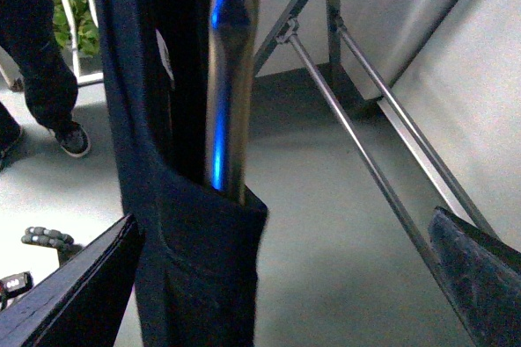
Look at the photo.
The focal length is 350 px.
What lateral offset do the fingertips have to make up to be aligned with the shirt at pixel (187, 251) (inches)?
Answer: Left: 0.9in
